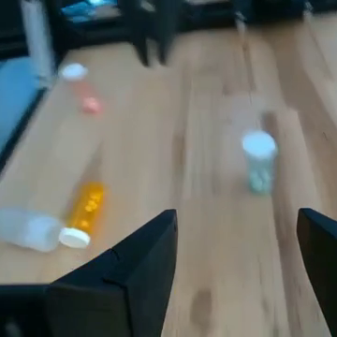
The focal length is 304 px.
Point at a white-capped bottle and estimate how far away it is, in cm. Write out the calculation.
Pixel: (257, 161)
Opposite edges: (248, 164), (274, 160)
Apparent size = sqrt((274 - 248)**2 + (164 - 160)**2) = 26 px
Real size ~ 2.2 cm
Depth = focal length * real size / apparent size = 304 * 2.2 / 26 = 25.7 cm
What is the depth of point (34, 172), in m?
0.357
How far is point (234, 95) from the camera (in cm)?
39.5
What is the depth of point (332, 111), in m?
0.353
